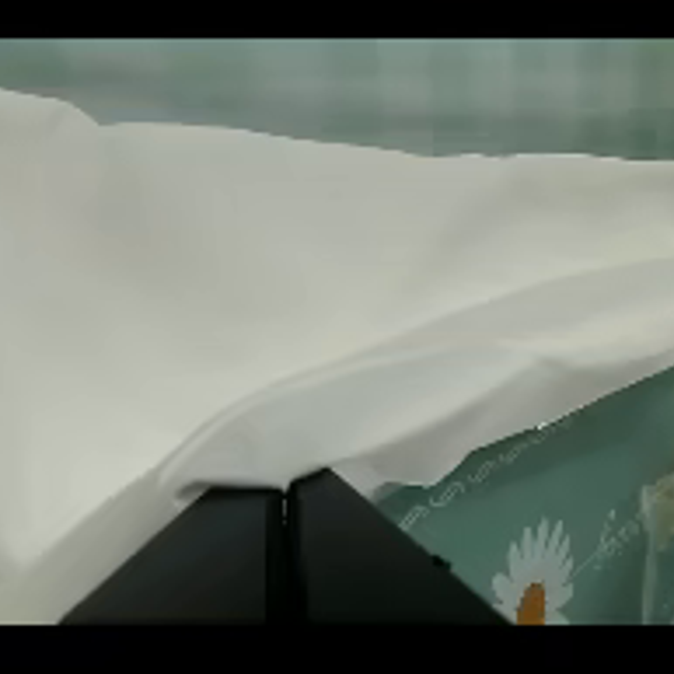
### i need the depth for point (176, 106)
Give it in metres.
Roughly 0.294 meters.

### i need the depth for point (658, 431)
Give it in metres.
Roughly 0.659 meters.

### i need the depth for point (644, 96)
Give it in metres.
Roughly 0.576 meters.

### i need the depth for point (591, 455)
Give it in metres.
Roughly 0.576 meters.

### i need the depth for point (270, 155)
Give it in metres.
Roughly 0.332 meters.

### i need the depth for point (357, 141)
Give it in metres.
Roughly 0.366 meters.

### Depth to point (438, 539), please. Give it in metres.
0.440 meters from the camera.

